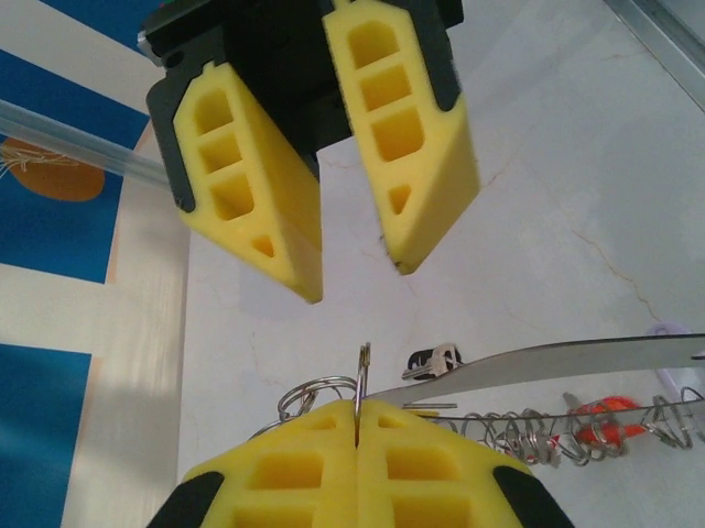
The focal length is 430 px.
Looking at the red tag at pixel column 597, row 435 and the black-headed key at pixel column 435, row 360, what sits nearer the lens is the red tag.
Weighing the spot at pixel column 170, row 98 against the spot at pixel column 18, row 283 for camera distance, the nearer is the spot at pixel column 170, row 98.
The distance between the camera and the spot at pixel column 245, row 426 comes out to 50.8 cm.
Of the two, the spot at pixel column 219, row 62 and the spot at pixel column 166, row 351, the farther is the spot at pixel column 166, row 351.
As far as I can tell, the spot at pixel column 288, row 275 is 10.3 cm from the camera.
